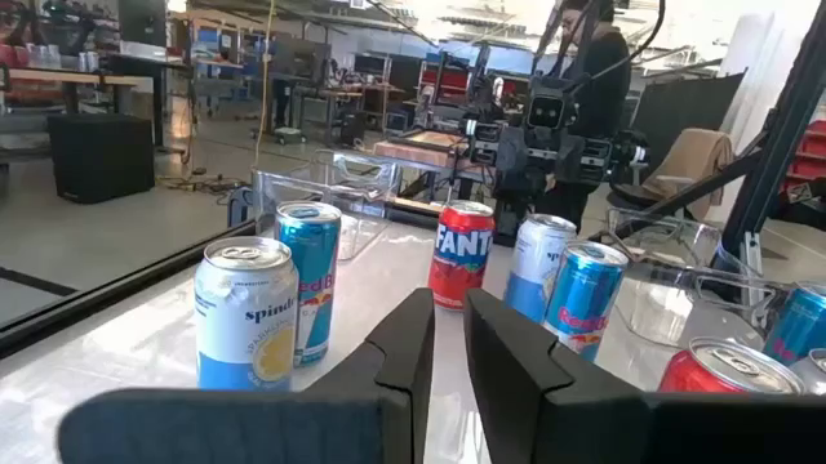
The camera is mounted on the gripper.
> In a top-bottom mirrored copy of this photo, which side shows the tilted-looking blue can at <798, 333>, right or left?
right
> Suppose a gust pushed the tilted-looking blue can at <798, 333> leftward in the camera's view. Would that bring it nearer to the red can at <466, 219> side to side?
yes
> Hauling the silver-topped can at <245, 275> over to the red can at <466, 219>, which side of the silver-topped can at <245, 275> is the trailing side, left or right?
left
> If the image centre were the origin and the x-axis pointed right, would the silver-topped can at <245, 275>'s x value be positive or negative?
negative
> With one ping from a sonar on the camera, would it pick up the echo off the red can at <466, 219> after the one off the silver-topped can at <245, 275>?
yes
